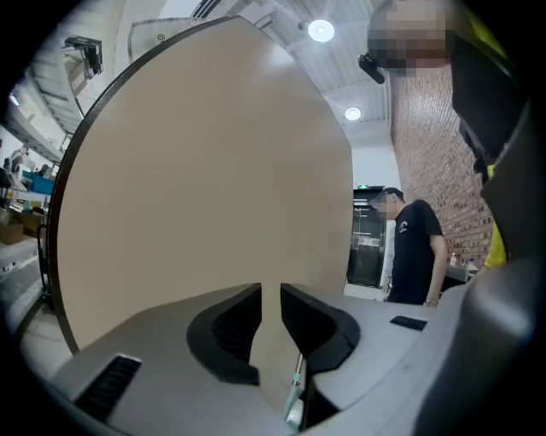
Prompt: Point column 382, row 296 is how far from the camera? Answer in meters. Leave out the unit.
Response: 2.38

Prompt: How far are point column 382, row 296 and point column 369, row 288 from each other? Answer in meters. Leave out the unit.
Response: 0.49

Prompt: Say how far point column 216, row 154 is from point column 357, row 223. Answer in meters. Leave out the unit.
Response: 4.30

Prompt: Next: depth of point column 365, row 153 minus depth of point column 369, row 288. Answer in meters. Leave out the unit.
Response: 0.73

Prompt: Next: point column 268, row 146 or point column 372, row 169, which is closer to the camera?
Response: point column 268, row 146

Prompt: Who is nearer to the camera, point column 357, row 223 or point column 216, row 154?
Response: point column 216, row 154

